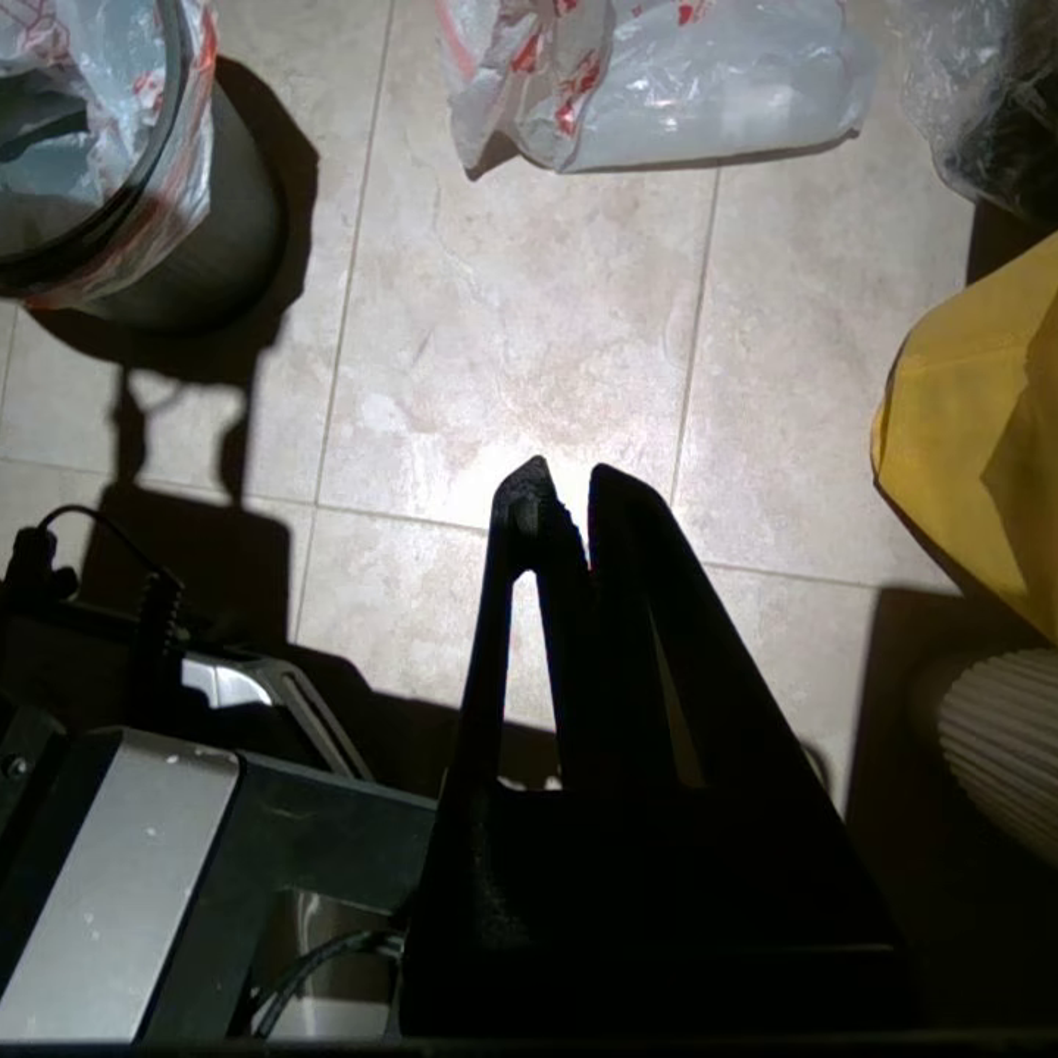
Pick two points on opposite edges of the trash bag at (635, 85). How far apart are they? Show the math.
Real span ≈ 32.8 cm
Edges: (450, 85), (872, 85)
Apparent span = 872 − 450 = 422 px
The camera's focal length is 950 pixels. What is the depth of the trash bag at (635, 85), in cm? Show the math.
Depth = focal length × real span / apparent span = 950 × 32.8 / 422 = 73.8 cm
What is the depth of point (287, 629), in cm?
83.5
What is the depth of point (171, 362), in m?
0.848
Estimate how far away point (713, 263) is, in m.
0.802
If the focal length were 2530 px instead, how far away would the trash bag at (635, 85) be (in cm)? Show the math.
Depth = focal length × real span / apparent span = 2530 × 32.8 / 422 = 196.6 cm
